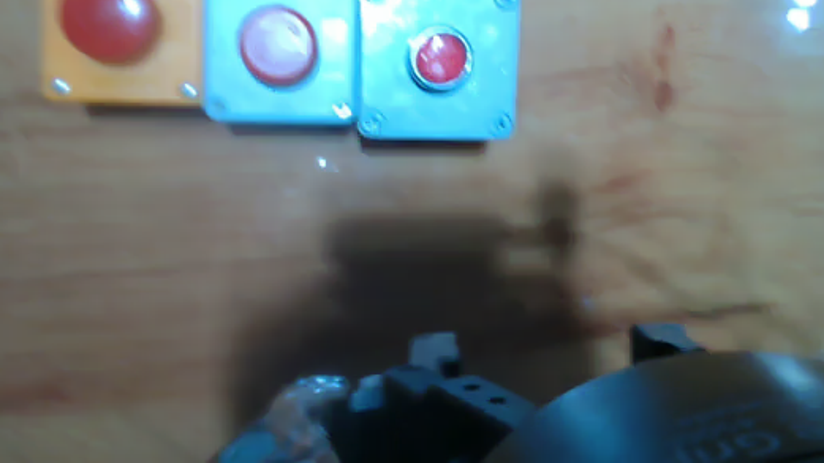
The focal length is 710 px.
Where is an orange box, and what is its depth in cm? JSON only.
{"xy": [157, 78], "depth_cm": 33.8}
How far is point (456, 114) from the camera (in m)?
0.332
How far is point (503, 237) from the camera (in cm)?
43.2
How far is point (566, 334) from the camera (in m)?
0.444
